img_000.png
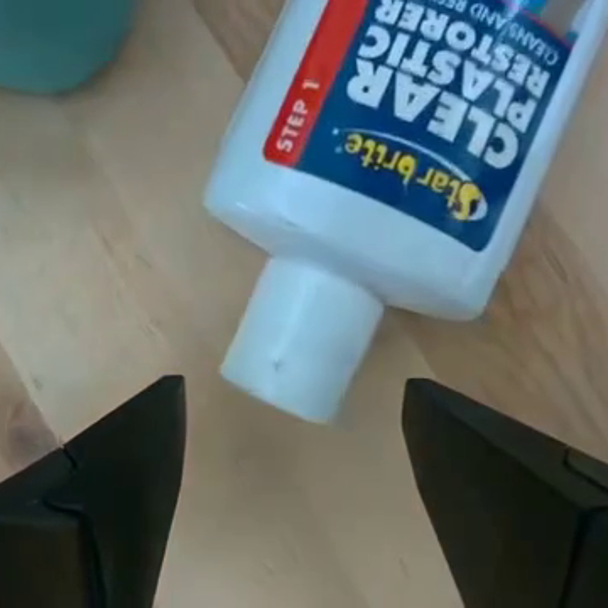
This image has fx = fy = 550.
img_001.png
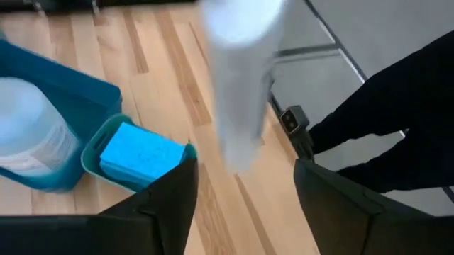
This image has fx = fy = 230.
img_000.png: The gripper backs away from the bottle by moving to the left.
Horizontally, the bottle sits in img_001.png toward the left.
